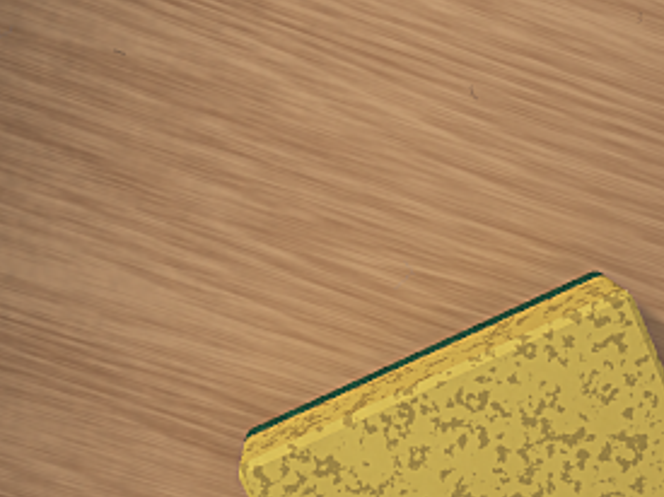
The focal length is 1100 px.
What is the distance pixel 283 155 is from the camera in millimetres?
296

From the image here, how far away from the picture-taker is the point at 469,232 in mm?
300

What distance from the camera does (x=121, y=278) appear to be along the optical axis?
0.989 ft

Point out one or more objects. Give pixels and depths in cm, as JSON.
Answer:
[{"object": "sponge", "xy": [481, 481], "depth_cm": 28.0}]

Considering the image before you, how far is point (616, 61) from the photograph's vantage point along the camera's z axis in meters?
0.293

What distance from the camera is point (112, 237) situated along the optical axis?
300 mm

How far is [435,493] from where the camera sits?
0.920 feet

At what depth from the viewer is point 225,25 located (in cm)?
29.1
